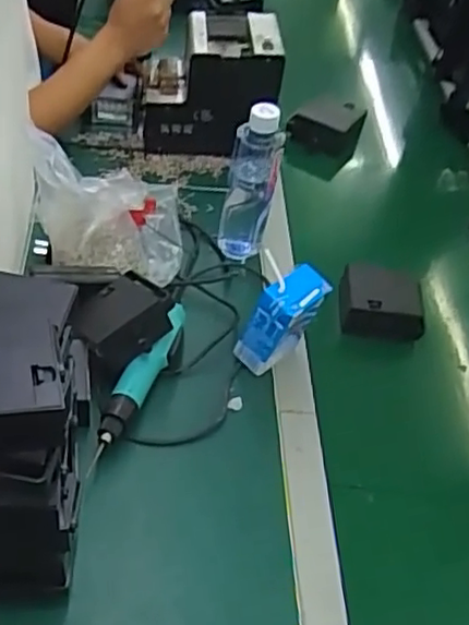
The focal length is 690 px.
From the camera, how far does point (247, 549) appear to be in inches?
24.34

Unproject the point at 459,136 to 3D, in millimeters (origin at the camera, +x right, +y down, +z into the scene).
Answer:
(368, -280, 1326)

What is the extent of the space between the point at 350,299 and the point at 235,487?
301 mm

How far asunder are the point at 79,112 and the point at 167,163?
7.54 inches

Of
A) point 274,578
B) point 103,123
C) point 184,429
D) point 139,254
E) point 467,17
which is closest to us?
point 274,578

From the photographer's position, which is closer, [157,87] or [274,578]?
[274,578]

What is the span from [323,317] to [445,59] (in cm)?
71.3

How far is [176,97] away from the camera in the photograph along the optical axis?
1.06 metres

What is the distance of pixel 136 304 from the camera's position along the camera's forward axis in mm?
749

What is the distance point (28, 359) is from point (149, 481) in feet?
0.92

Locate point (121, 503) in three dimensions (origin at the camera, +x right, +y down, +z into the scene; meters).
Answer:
(-0.107, 0.182, 0.639)

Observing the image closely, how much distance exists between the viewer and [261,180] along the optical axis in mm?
883

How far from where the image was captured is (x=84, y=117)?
1174 mm

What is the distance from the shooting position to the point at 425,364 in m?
0.89

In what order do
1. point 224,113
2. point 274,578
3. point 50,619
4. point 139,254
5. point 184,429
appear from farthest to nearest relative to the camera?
point 224,113 → point 139,254 → point 184,429 → point 274,578 → point 50,619

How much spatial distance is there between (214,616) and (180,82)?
0.76 meters

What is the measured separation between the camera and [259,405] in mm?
762

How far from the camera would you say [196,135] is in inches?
43.01

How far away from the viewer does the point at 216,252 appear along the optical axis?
0.96 m

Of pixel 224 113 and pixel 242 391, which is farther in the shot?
pixel 224 113

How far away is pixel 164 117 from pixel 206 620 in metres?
0.75

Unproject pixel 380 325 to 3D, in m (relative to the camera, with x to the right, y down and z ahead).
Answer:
(0.170, 0.021, 0.881)

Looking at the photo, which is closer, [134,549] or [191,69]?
[134,549]
